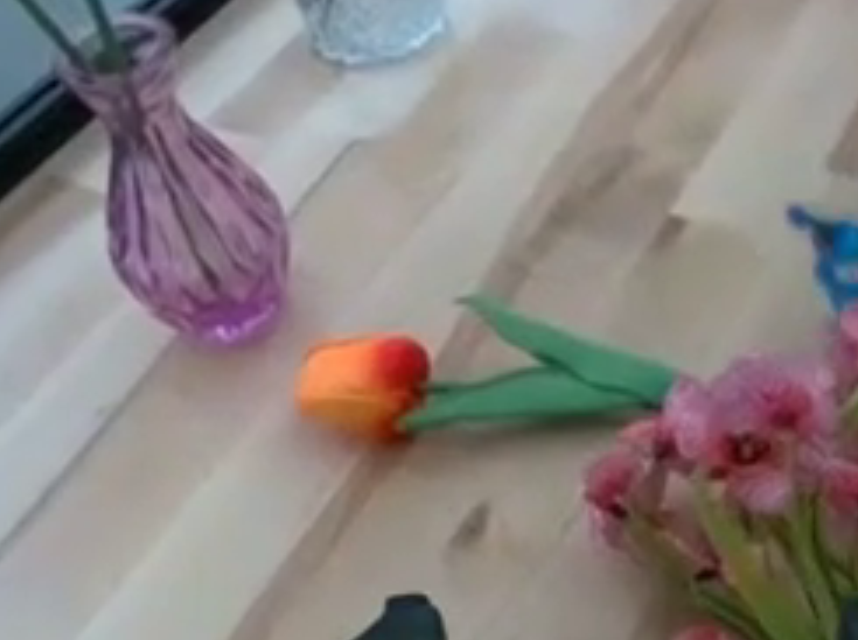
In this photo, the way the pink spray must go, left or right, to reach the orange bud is left.
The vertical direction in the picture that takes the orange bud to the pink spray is down.
